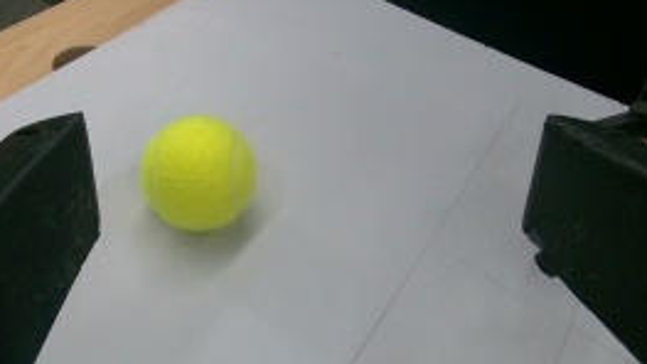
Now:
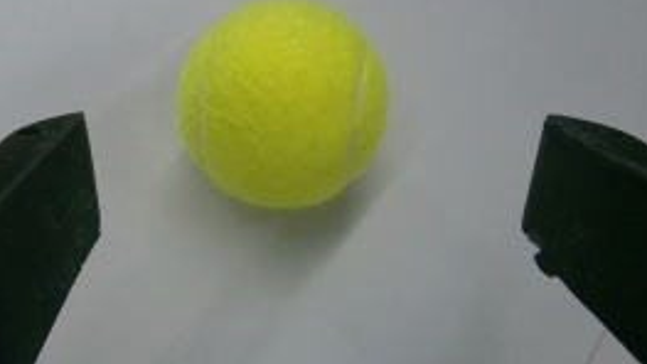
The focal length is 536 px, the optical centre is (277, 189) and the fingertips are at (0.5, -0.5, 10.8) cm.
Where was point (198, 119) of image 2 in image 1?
[151, 179]
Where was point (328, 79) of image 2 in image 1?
[216, 152]
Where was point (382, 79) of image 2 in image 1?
[250, 155]
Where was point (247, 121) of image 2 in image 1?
[176, 176]
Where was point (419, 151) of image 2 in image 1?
[288, 200]
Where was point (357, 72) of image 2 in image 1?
[233, 149]
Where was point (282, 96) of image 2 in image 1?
[192, 162]
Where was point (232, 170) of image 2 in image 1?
[170, 205]
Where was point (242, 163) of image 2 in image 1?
[175, 200]
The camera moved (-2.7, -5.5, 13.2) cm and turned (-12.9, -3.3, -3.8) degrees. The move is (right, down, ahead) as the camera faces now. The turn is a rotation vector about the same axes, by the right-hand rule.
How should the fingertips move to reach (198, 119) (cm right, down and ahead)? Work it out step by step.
Match in image 1: (151, 179)
Lens distortion: small
Without the rotation = (151, 179) rotated by (12.9, 3.3, 3.8) degrees = (185, 49)
Parallax in y = 49 - 119 = -70 px
Pixels from centre = 49 - 189 = -140 px
Depth = (focal length · move down - pixels from centre · move ahead) / parallax = (536 · (-5.5) - (-140) · 13.2) / (-70) = (-2948 - (-1848)) / (-70) = -1100 / (-70) = 15.7 cm
Right of the camera = (x - centre x) · depth / focal length = (198 - 277) · 15.7 / 536 = -2.3 cm
Down from the camera = (y - centre y) · depth / focal length = (119 - 189) · 15.7 / 536 = -2.1 cm
From the fingertips = (right, down, depth) - fingertips = (-2.3, -2.1, 15.7) - (0.5, -0.5, 10.8) = (-2.8, -1.6, 4.9) cm
Between the fingers? no
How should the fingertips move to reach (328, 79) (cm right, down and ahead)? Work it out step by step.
Match in image 1: (216, 152)
Lens distortion: small
Without the rotation = (216, 152) rotated by (12.9, 3.3, 3.8) degrees = (252, 24)
Parallax in x = 252 - 328 = -76 px
Pixels from centre = 252 - 277 = -25 px
Depth = (focal length · move right - pixels from centre · move ahead) / parallax = (536 · (-2.7) - (-25) · 13.2) / (-76) = (-1447.2 - (-330)) / (-76) = -1117.2 / (-76) = 14.7 cm
Right of the camera = (x - centre x) · depth / focal length = (328 - 277) · 14.7 / 536 = 1.4 cm
Down from the camera = (y - centre y) · depth / focal length = (79 - 189) · 14.7 / 536 = -3.0 cm
From the fingertips = (right, down, depth) - fingertips = (1.4, -3.0, 14.7) - (0.5, -0.5, 10.8) = (0.9, -2.5, 3.9) cm
Between the fingers? no
